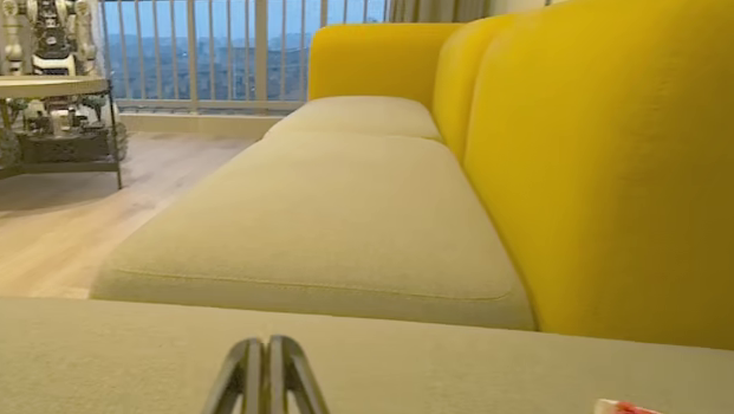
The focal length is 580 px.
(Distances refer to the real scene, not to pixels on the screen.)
As the crow flies, the spot at pixel <82, 62> to the spot at pixel <281, 166> is 7.4 feet.
The range from the camera to the spot at pixel <281, 166> is 4.0 feet.
From where the picture was taken, the spot at pixel <448, 355> is about 1.5 feet away.
A string stretched from the spot at pixel <37, 224> to the spot at pixel <49, 0> would measure 4.7 feet.
Of the spot at pixel <209, 14> and the spot at pixel <82, 62>, the one sitting further away is the spot at pixel <209, 14>.
The segment joining the spot at pixel <209, 14> and the spot at pixel <664, 368> has a length of 13.6 feet.
The spot at pixel <664, 368> appears at a camera distance of 1.5 feet.
